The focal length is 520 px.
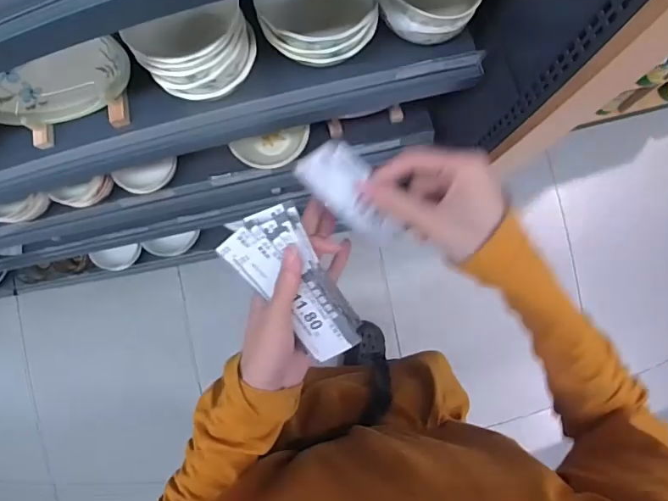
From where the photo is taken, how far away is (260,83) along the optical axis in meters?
0.539

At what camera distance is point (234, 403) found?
37.8 cm

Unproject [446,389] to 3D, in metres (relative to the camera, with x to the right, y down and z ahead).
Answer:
(0.144, 0.175, 0.630)

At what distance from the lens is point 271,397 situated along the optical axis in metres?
0.383

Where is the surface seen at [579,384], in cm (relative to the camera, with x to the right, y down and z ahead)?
(20.0, 11.1, 37.8)

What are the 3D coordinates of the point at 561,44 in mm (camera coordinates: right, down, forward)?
(218, -182, 423)

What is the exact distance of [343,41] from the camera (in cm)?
48.1

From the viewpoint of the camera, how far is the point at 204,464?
39.3cm

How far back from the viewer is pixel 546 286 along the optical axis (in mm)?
355

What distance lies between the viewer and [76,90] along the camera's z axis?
527 mm

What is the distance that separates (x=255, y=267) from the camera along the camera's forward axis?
1.210ft

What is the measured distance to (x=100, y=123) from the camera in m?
0.553

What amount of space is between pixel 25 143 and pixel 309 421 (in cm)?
47.7
